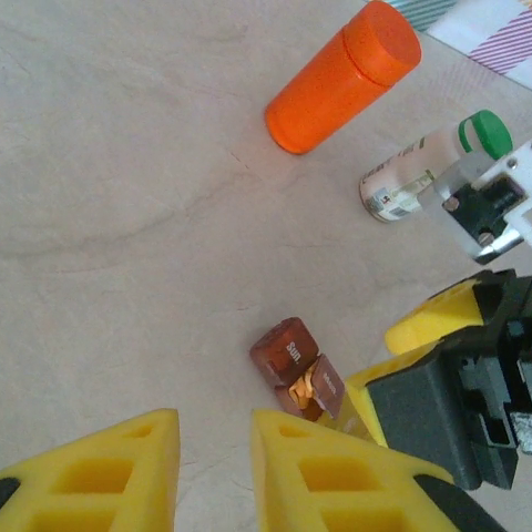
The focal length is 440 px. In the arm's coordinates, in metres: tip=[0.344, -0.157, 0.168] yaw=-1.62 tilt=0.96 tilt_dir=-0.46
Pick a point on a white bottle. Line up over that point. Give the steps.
White bottle: pixel (389, 188)
Going straight down, the gripper lands at: (64, 443)
Error right in the image ≈ 0.228 m
Error up in the image ≈ 0.193 m
Image right, in the arm's axes = (cos(yaw), sin(yaw)) = (cos(-1.62), sin(-1.62)) = (-0.049, -0.999)
Image up, in the arm's axes = (-sin(yaw), cos(yaw)) = (0.999, -0.049)
Move = error right × image right + error up × image up = 0.228 × (-0.049, -0.999) + 0.193 × (0.999, -0.049) = (0.182, -0.237) m
Target = tip + move = (0.344, -0.157) + (0.182, -0.237) = (0.526, -0.394) m
Length of the move = √(0.182² + (-0.237)²) = 0.299 m
Lined up before the move (within 0.02 m)? 0.299 ≥ 0.02, so no
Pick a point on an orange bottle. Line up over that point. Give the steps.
Orange bottle: pixel (375, 50)
Going straight down, the gripper lands at: (64, 443)
Error right in the image ≈ 0.132 m
Error up in the image ≈ 0.220 m
Image right, in the arm's axes = (cos(yaw), sin(yaw)) = (cos(-1.62), sin(-1.62)) = (-0.049, -0.999)
Image up, in the arm's axes = (-sin(yaw), cos(yaw)) = (0.999, -0.049)
Move = error right × image right + error up × image up = 0.132 × (-0.049, -0.999) + 0.220 × (0.999, -0.049) = (0.213, -0.143) m
Target = tip + move = (0.344, -0.157) + (0.213, -0.143) = (0.557, -0.300) m
Length of the move = √(0.213² + (-0.143)²) = 0.257 m
Lined up before the move (within 0.02 m)? 0.257 ≥ 0.02, so no
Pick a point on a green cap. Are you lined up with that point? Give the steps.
Green cap: pixel (492, 133)
Going straight down, the gripper lands at: (64, 443)
Error right in the image ≈ 0.241 m
Error up in the image ≈ 0.198 m
Image right, in the arm's axes = (cos(yaw), sin(yaw)) = (cos(-1.62), sin(-1.62)) = (-0.049, -0.999)
Image up, in the arm's axes = (-sin(yaw), cos(yaw)) = (0.999, -0.049)
Move = error right × image right + error up × image up = 0.241 × (-0.049, -0.999) + 0.198 × (0.999, -0.049) = (0.186, -0.250) m
Target = tip + move = (0.344, -0.157) + (0.186, -0.250) = (0.530, -0.407) m
Length of the move = √(0.186² + (-0.250)²) = 0.312 m
Lined up (within 0.02 m)? 0.312 ≥ 0.02, so no
